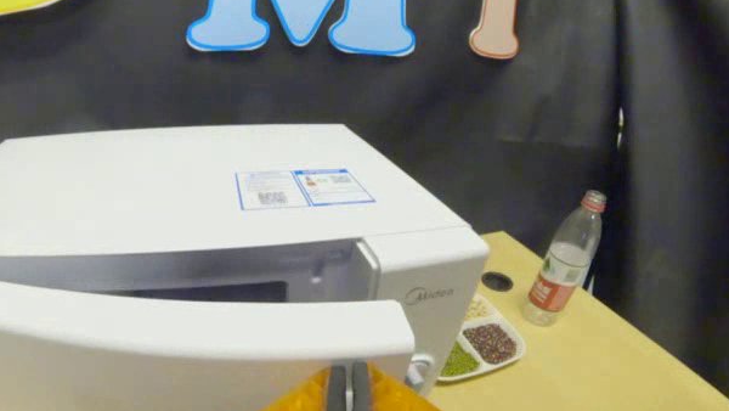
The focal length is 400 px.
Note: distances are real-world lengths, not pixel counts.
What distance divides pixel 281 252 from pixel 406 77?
547 mm

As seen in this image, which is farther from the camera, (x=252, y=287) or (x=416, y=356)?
(x=416, y=356)

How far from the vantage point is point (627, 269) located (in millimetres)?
806

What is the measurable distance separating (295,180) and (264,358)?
17.8cm

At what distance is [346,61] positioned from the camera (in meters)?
0.602

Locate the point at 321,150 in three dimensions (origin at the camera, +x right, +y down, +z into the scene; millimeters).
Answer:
(-41, -60, 366)

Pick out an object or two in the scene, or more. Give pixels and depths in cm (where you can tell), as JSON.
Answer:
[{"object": "microwave door", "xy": [141, 373], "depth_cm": 12.1}, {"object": "microwave oven", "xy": [177, 197], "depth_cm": 23.5}, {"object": "clear bottle", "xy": [564, 260]}, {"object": "wooden table", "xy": [603, 410], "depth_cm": 36.8}, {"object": "divided food tray", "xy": [481, 345], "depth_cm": 47.5}]

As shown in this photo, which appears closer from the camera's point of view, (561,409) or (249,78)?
(561,409)

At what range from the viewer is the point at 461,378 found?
429 mm

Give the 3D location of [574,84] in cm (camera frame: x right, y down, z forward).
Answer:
(50.7, -32.6, 79.8)

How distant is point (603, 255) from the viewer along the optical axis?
0.924 m

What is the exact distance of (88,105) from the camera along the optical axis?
17.22 inches

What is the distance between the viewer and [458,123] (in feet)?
2.427

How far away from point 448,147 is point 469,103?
109mm

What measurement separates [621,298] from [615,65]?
67.3cm

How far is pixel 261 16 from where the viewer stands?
20.17 inches

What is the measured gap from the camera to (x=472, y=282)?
240mm

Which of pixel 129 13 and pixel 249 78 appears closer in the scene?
pixel 129 13
